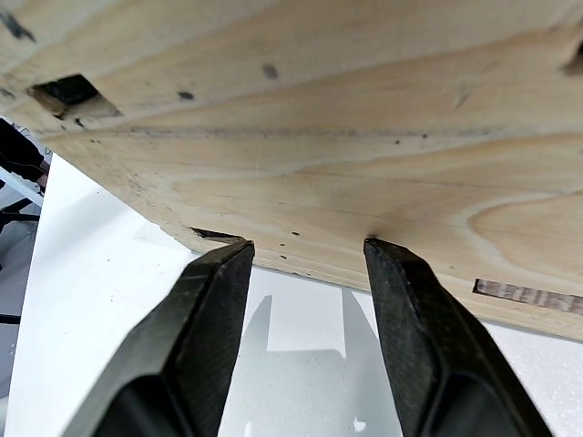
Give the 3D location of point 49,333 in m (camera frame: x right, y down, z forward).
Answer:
(-0.175, 0.070, 0.190)

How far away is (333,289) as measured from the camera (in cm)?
14.6

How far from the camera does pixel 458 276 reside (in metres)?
0.100

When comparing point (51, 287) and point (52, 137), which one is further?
point (51, 287)

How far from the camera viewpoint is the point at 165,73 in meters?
0.061

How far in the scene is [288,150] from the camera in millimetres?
68

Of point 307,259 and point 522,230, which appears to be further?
point 307,259

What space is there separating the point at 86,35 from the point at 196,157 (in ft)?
0.111

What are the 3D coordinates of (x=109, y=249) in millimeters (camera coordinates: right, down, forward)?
(-160, 15, 229)

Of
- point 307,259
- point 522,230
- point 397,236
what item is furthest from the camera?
point 307,259

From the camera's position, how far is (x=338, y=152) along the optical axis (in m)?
0.064

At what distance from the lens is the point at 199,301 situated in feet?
0.206

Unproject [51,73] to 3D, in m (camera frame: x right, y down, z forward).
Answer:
(-0.066, -0.042, 0.072)

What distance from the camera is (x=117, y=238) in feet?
0.772

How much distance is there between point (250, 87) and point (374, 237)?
0.195 feet

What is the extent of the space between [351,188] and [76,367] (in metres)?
0.197

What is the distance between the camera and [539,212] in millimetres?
61

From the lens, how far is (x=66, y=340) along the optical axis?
18.1cm

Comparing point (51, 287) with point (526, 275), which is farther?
point (51, 287)

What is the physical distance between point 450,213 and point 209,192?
0.256 ft

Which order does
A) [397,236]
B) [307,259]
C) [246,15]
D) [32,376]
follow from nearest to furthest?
[246,15] < [397,236] < [307,259] < [32,376]

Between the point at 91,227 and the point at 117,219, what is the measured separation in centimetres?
2.9

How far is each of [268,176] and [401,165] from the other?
0.036 meters
